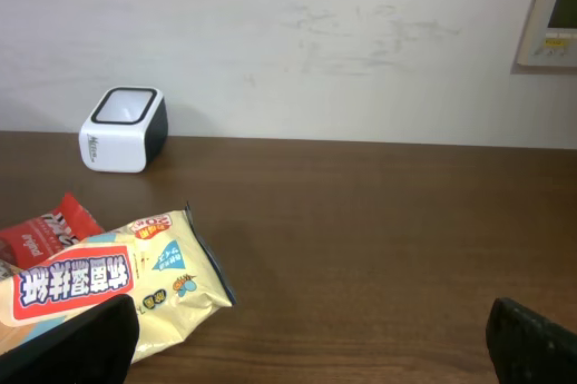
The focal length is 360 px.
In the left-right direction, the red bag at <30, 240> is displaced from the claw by 25.0 cm left.
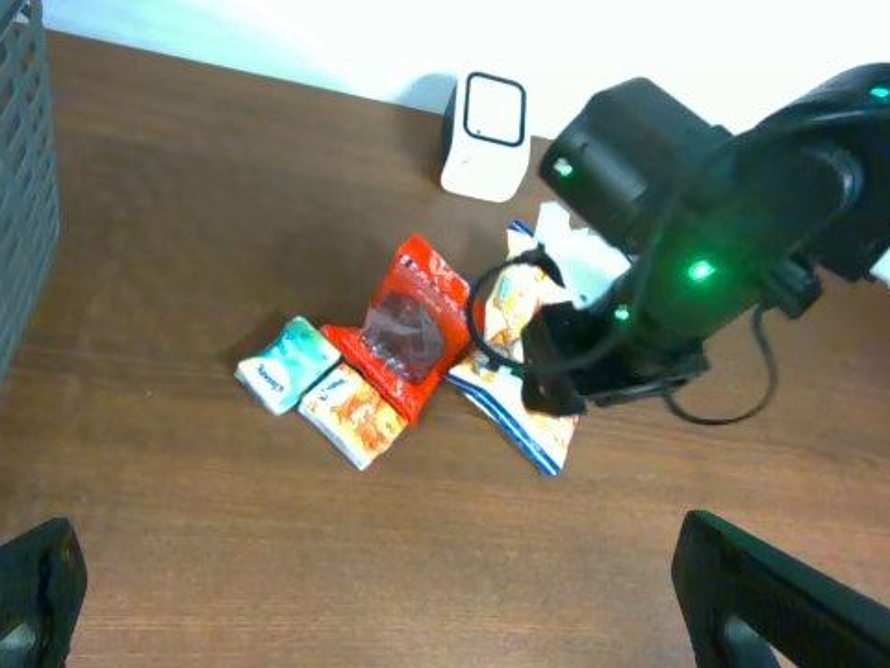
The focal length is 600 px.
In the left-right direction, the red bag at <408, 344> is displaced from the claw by 2.1 cm right.
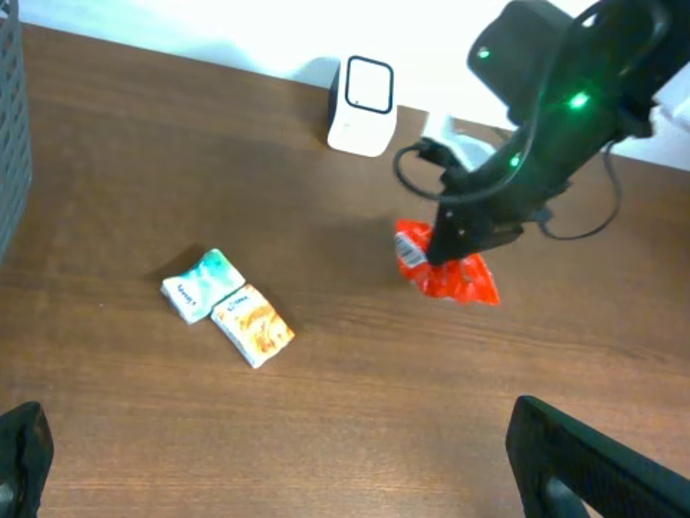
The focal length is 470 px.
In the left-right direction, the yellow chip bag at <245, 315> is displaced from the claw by 4.0 cm left.
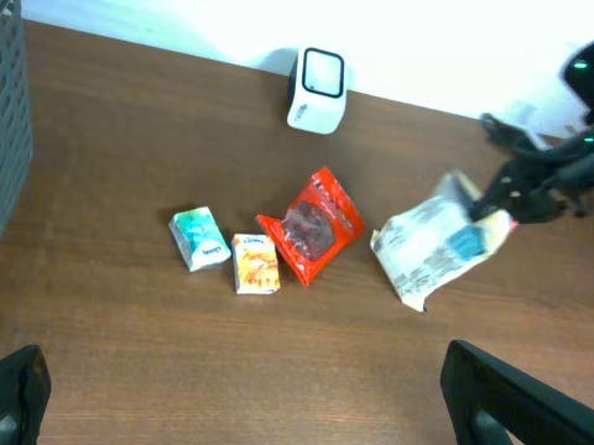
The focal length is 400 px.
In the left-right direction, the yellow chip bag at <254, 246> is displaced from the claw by 0.6 cm right.
